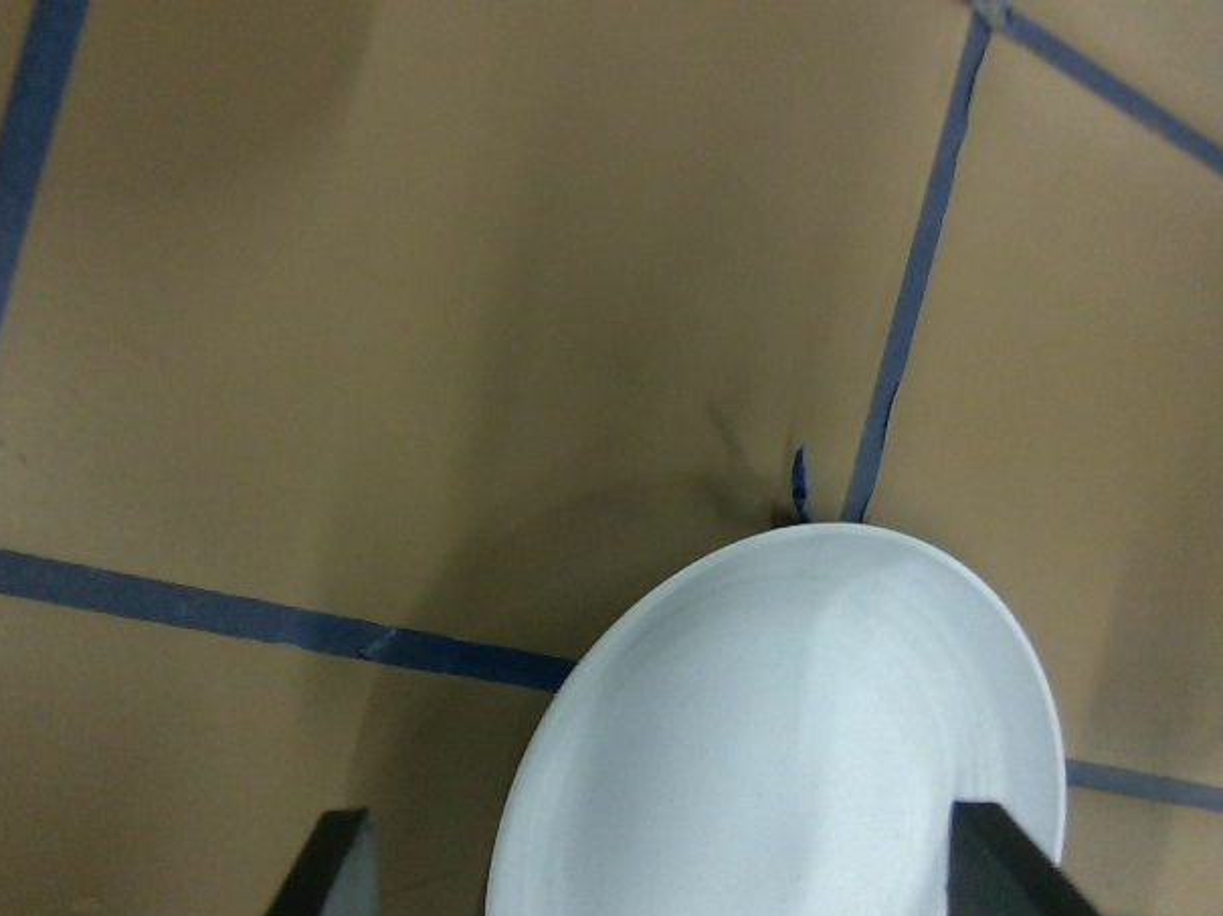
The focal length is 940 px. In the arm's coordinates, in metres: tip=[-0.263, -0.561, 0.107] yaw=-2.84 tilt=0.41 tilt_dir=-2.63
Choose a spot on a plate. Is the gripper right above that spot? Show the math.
Plate: at (740, 779)
Going straight down, the gripper lands at: (480, 692)
Offset right in the picture ≈ 0.081 m
Offset up in the picture ≈ -0.036 m
Picture right, in the arm's axes = (cos(yaw), sin(yaw)) = (cos(-2.84), sin(-2.84)) = (-0.955, -0.297)
Picture up, in the arm's axes = (-sin(yaw), cos(yaw)) = (0.297, -0.955)
Move = offset right × picture right + offset up × picture up = 0.081 × (-0.955, -0.297) + (-0.036) × (0.297, -0.955) = (-0.088, 0.010) m
Goal = tip + move = (-0.263, -0.561) + (-0.088, 0.010) = (-0.351, -0.551) m
Distance to move = √((-0.088)² + 0.010²) = 0.089 m
Lined up (within 0.02 m)? 0.089 ≥ 0.02, so no
